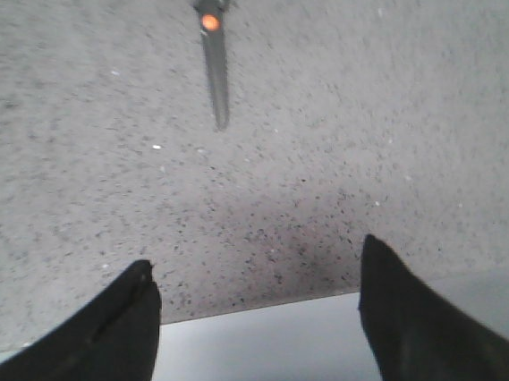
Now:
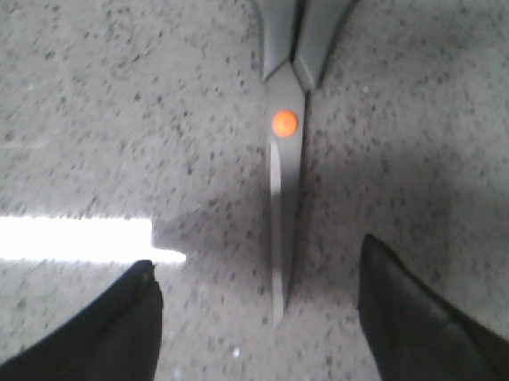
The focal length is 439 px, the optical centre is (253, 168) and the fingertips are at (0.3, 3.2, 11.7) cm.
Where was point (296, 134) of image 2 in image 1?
[219, 30]
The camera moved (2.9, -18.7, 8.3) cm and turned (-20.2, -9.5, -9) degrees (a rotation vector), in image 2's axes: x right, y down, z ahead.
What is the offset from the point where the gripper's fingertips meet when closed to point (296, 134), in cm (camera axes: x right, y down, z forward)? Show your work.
In image 1: (219, 30)
Lens distortion: small
Without the rotation = (219, 30) rotated by (20.2, 9.5, 9) degrees = (334, -170)
Disparity in y = -170 - 134 = -304 px
Pixels from centre = -170 - 168 = -338 px
Depth = (focal length × move down - pixels from centre × move ahead) / disparity = (439 × (-18.7) - (-338) × 8.3) / (-304) = (-8209.3 - (-2805.4)) / (-304) = -5403.9 / (-304) = 17.8 cm
Right of the camera = (x - centre x) × depth / focal length = (296 - 253) × 17.8 / 439 = 1.7 cm
Down from the camera = (y - centre y) × depth / focal length = (134 - 168) × 17.8 / 439 = -1.4 cm
Offset = (right, down, depth) - fingertips = (1.7, -1.4, 17.8) - (0.3, 3.2, 11.7) = (1.4, -4.6, 6.1) cm
Would the fingertips close on that exact spot? no
